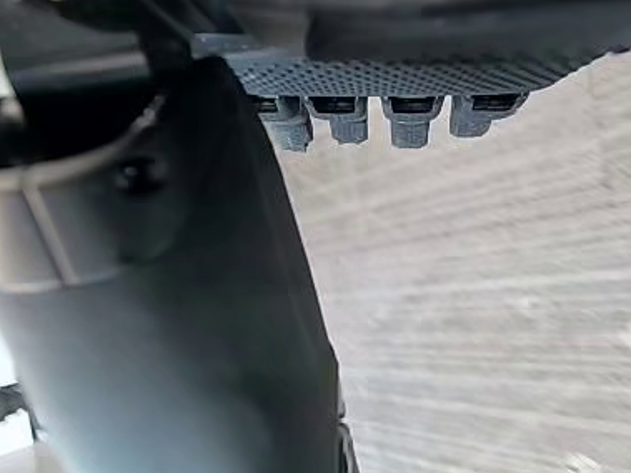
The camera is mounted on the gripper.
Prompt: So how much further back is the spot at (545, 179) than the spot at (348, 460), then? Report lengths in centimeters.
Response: 55.5 centimeters

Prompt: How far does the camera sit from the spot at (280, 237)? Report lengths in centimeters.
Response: 7.1 centimeters

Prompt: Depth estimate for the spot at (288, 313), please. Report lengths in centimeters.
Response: 7.1 centimeters

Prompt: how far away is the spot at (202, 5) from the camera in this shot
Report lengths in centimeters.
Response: 5.9 centimeters

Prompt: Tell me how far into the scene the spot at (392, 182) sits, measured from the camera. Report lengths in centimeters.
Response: 85.3 centimeters

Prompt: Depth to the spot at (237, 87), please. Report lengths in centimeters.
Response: 6.9 centimeters

